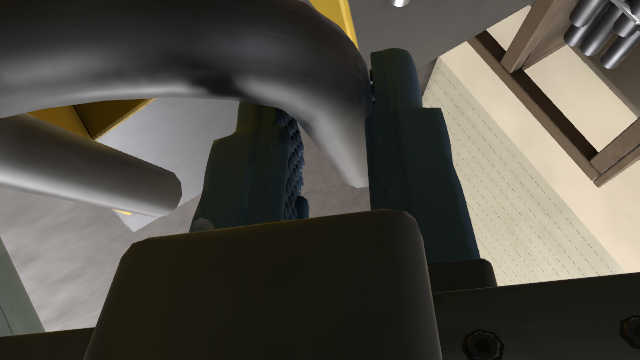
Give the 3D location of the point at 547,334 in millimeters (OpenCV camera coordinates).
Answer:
(27, 18, 67)

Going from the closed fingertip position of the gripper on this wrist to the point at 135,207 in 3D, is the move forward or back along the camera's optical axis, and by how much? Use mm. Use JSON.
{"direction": "forward", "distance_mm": 62}

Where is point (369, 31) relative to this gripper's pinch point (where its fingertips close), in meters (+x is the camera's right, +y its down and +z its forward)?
(0.038, -0.106, 0.331)

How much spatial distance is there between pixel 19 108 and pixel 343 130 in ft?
0.234

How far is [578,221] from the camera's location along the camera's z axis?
243.0cm

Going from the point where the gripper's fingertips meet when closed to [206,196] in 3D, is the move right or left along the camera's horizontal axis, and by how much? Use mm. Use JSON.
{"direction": "left", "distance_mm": 27}

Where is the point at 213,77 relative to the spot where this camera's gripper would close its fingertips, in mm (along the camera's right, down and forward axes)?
(-22, 4, -59)

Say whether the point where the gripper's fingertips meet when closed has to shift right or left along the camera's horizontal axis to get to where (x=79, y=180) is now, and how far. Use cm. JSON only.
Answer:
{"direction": "left", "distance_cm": 7.8}

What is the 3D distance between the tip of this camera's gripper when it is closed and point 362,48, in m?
0.364

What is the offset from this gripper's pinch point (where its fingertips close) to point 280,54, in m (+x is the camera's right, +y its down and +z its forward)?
(-0.011, -0.001, -0.055)

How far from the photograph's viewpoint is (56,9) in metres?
0.088

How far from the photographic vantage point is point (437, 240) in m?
0.093

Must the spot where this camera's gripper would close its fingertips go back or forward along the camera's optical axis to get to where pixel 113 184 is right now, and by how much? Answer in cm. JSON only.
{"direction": "forward", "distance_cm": 3.7}

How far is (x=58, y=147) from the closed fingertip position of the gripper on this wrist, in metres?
0.080

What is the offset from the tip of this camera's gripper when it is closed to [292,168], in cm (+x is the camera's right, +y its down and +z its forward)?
(-1.1, 1.8, -1.3)

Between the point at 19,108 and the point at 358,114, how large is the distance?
0.237ft

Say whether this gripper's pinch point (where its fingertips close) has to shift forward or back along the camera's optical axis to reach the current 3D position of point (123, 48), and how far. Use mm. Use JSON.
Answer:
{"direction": "back", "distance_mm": 67}

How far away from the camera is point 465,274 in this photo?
8.5 centimetres

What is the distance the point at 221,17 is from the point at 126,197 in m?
0.128

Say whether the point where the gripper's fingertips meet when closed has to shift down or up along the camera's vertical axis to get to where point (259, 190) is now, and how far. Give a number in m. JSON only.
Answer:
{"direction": "down", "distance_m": 0.023}
